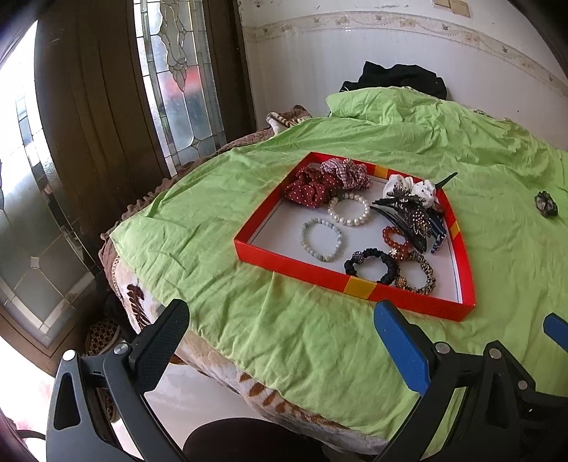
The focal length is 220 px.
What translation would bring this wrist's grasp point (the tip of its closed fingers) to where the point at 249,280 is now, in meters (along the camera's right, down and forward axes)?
(-0.033, 0.009, 0.091)

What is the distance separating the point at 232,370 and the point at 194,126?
3.174 ft

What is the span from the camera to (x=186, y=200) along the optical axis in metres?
0.364

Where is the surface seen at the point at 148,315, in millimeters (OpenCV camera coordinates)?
(-198, 115, 264)

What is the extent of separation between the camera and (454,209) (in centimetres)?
30.3

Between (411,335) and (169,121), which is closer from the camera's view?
(411,335)

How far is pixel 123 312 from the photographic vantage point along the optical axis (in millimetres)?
529

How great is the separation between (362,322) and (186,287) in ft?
0.623

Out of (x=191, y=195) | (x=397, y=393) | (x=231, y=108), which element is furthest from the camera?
(x=231, y=108)

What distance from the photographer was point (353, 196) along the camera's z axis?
31.2 centimetres

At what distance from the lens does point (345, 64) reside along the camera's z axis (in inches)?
29.03

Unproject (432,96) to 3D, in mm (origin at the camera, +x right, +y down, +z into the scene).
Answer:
(534, -504, 513)

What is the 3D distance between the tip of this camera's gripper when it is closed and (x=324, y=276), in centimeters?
7.7

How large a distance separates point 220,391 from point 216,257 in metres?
0.544

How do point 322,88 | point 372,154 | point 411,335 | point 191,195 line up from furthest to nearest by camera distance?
point 322,88
point 372,154
point 191,195
point 411,335

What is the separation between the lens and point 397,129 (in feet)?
1.627

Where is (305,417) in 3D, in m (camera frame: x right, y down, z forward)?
(0.023, 0.177, 0.161)

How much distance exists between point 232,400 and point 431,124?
103.4 cm

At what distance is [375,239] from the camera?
24.9 cm

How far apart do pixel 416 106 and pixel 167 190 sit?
77.5 cm

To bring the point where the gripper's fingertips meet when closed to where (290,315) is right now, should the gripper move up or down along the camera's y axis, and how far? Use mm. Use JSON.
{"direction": "down", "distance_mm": 34}

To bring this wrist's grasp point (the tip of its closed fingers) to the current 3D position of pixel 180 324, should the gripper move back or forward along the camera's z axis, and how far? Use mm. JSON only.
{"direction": "back", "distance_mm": 39}

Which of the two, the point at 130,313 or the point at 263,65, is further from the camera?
the point at 263,65

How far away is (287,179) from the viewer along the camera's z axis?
0.319m

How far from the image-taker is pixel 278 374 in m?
0.159

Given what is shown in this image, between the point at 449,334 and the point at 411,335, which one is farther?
the point at 449,334

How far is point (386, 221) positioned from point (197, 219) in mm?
270
